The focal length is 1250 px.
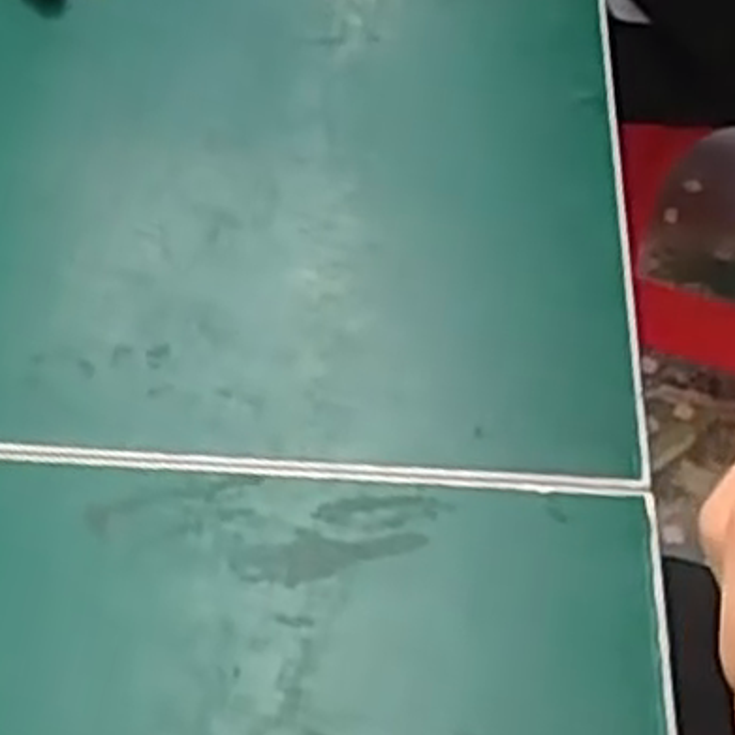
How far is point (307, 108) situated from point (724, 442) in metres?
0.85

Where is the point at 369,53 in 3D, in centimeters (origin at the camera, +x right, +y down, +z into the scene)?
(0.1, -10.6, 42.0)

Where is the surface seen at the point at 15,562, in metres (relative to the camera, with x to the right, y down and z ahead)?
(-0.091, 0.051, 0.323)

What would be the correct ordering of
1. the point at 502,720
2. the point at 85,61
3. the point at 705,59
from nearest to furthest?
the point at 502,720, the point at 85,61, the point at 705,59

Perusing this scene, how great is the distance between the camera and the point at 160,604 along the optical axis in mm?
318

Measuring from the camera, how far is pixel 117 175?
0.39 m

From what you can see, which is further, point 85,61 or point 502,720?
point 85,61

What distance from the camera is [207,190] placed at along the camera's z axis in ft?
1.27

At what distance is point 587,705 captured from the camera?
306mm

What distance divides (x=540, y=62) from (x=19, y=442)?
0.21m

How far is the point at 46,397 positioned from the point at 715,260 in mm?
1107

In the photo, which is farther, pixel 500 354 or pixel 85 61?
pixel 85 61

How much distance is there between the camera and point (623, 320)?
1.193 feet

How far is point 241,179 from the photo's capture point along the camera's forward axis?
1.285 feet

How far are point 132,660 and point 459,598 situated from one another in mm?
82

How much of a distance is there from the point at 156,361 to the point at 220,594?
73 mm

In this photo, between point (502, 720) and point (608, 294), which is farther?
point (608, 294)

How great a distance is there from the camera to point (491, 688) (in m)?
0.31

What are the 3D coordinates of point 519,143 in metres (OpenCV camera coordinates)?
(0.048, -0.072, 0.403)

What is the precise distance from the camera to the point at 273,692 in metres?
0.31

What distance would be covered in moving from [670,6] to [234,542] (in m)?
0.50

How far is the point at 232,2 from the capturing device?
0.43m

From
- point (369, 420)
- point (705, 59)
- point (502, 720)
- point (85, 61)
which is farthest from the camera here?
point (705, 59)
